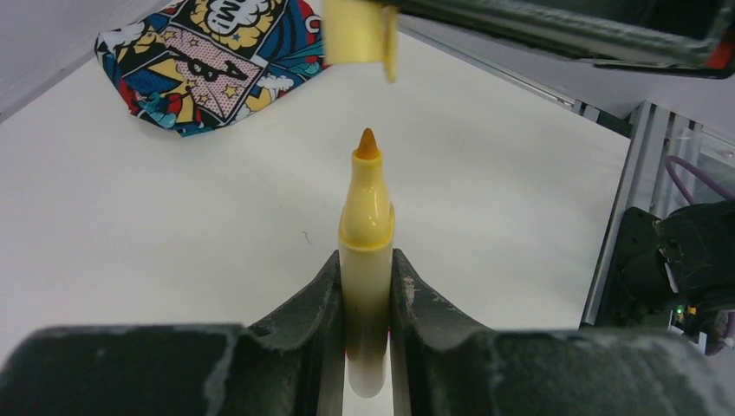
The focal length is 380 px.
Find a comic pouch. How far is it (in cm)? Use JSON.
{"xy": [203, 62], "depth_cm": 47.2}
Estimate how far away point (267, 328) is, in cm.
7.5
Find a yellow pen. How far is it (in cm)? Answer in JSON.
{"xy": [368, 220], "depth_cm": 9.2}
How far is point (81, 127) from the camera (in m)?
0.454
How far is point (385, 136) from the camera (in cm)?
49.1
